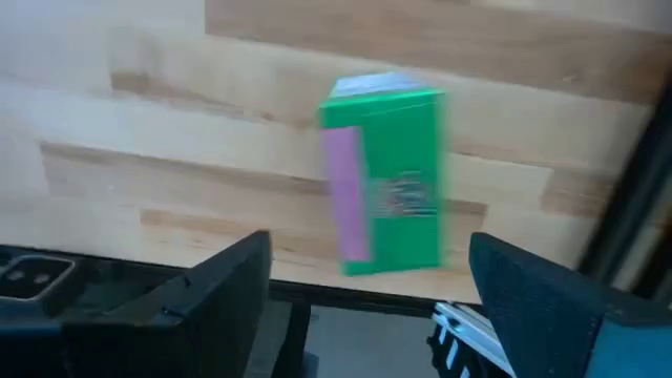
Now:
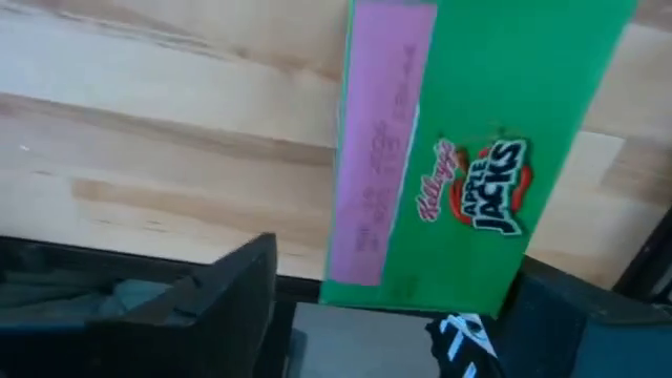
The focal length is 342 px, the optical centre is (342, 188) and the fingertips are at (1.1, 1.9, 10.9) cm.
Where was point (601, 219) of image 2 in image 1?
[547, 231]
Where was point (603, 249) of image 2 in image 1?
[557, 254]
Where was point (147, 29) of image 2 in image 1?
[203, 104]
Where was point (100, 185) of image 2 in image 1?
[162, 214]
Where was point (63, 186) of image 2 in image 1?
[135, 215]
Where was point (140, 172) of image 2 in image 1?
[193, 204]
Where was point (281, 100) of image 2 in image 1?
[295, 148]
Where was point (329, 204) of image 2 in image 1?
[331, 223]
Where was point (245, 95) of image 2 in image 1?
[269, 145]
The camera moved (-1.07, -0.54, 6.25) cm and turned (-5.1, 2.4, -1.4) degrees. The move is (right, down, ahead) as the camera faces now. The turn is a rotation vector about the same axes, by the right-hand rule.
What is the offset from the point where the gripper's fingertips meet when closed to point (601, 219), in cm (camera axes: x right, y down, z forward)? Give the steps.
In image 1: (547, 231)
Lens distortion: small
With the camera's turn undone = (547, 231) rotated by (5.1, -2.4, 1.4) degrees = (526, 204)
Shift in x = 526 − 601 = -75 px
Pixels from centre = 526 − 342 = 184 px
Depth = (focal length × move right − pixels from centre × move ahead) ÷ shift = (342 × (-1.07) − 184 × 6.25) ÷ (-75) = (-365.94 − 1150) ÷ (-75) = -1515.94 ÷ (-75) = 20.2 cm
Right of the camera ≈ 15.5 cm
Down from the camera ≈ 1.9 cm
Offset = (right, down, depth) − fingertips = (15.5, 1.9, 20.2) − (1.1, 1.9, 10.9) = (14.4, 0.0, 9.3) cm
Between the fingers? no
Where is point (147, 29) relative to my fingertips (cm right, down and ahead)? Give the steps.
In image 1: (203, 104)
Lens distortion: small
With the camera's turn undone = (203, 104) rotated by (5.1, -2.4, 1.4) degrees = (185, 65)
Shift in x = 185 − 147 = 38 px
Pixels from centre = 185 − 342 = -157 px
Depth = (focal length × move right − pixels from centre × move ahead) ÷ shift = (342 × (-1.07) − (-157) × 6.25) ÷ 38 = (-365.94 − (-981.25)) ÷ 38 = 615.31 ÷ 38 = 16.2 cm
Right of the camera ≈ -9.4 cm
Down from the camera ≈ -7.6 cm
Offset = (right, down, depth) − fingertips = (-9.4, -7.6, 16.2) − (1.1, 1.9, 10.9) = (-10.5, -9.5, 5.3) cm
Between the fingers? no
